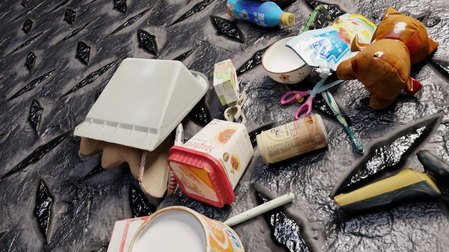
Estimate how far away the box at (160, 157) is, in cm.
72.7
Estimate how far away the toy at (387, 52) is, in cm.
66.5
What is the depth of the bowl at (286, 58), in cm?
77.9
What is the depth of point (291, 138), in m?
0.62
